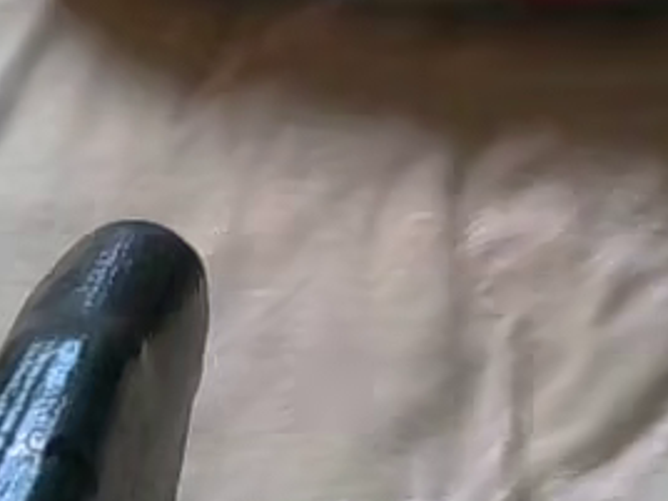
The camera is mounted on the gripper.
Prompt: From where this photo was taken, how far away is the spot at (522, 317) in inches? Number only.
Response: 20.0

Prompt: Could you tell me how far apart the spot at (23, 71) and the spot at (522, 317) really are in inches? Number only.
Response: 13.4

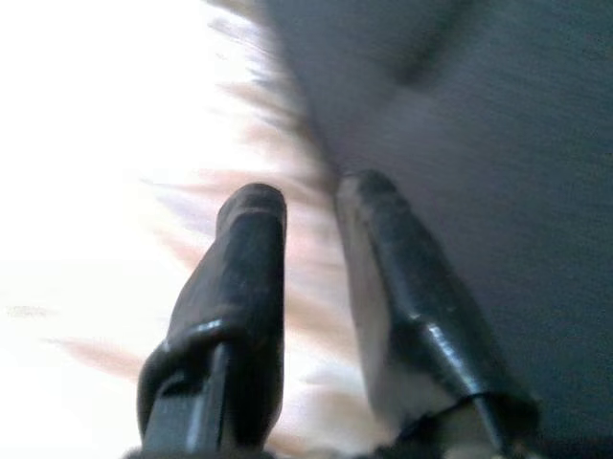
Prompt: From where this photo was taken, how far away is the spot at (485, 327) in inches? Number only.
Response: 2.5

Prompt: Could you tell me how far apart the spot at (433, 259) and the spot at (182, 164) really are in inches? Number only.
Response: 6.9

